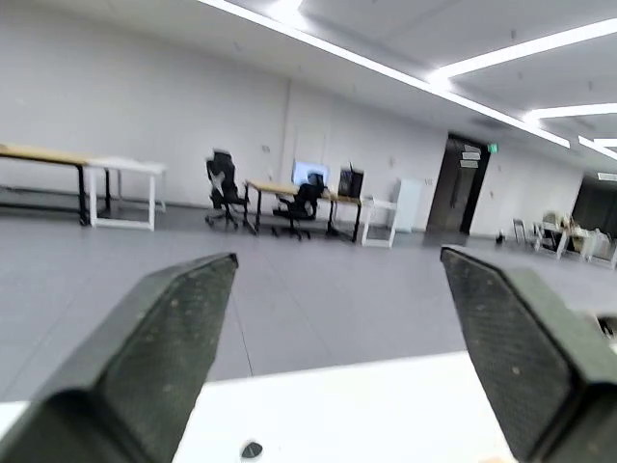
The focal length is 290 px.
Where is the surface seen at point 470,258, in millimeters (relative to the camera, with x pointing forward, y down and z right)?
(81, 3, 42)

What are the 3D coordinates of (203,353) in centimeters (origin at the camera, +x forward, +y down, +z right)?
(7.9, 2.9, -3.1)

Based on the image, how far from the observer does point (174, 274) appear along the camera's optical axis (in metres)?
0.07

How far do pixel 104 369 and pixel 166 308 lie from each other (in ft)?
0.05

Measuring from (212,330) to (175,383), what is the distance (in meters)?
0.02

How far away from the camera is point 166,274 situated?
0.227ft

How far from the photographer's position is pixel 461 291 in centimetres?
8.5

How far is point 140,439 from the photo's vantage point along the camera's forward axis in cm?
5.5

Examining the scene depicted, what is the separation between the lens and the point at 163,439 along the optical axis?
2.42 inches

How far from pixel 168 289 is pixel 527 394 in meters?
0.08

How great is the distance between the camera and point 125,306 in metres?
0.06

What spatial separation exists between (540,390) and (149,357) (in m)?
0.08

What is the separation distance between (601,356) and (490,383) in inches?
1.07

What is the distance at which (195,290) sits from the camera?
7.4 cm

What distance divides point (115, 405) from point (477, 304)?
81 mm

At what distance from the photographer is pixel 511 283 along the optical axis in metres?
0.07

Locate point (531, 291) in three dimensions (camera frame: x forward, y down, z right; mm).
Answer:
(63, 9, 46)

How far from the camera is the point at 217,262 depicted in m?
0.09
